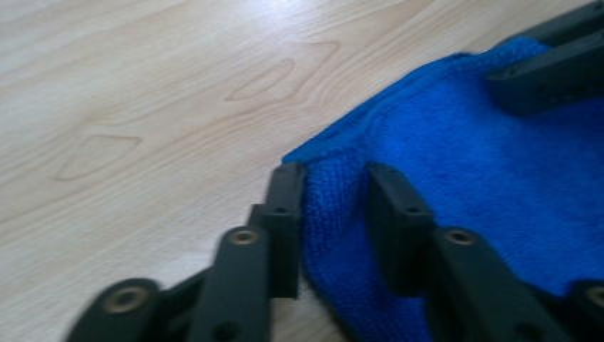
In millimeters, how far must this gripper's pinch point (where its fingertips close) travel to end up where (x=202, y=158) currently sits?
50

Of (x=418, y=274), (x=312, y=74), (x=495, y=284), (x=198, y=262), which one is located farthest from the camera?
(x=312, y=74)

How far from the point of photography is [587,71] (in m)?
0.105

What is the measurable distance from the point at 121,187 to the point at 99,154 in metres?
0.017

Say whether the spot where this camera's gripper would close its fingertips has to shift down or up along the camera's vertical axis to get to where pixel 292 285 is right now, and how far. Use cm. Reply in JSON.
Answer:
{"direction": "down", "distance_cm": 2.0}

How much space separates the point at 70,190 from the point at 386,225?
0.110m

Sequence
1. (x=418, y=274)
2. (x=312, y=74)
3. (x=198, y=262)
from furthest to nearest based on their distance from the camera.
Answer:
(x=312, y=74) > (x=198, y=262) > (x=418, y=274)

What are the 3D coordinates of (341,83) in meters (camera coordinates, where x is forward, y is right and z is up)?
(0.139, 0.017, 0.040)

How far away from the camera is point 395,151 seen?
0.105 metres

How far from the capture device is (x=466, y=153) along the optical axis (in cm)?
10.6

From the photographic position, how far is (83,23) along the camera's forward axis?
0.143 meters

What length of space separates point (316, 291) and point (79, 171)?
9.6 cm

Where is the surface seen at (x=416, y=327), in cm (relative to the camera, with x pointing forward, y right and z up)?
(8.2, 3.0, -4.2)

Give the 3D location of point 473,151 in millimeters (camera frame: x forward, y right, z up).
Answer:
(106, 59, 7)

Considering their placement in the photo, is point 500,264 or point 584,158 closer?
point 500,264

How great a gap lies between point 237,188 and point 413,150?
64 millimetres

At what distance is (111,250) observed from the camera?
0.337ft

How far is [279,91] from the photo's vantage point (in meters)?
0.135

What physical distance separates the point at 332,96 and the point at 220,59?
54 mm

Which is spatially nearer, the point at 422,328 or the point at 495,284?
the point at 495,284

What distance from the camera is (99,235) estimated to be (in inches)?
4.11

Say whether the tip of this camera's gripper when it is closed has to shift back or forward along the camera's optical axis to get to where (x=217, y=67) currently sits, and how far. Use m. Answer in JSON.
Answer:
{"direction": "forward", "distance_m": 0.024}

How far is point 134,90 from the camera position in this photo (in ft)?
0.426

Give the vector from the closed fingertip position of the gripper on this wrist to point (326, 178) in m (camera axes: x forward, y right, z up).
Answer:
(-0.023, -0.002, 0.005)

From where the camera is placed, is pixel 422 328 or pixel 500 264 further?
pixel 422 328

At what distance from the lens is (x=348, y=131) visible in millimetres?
106
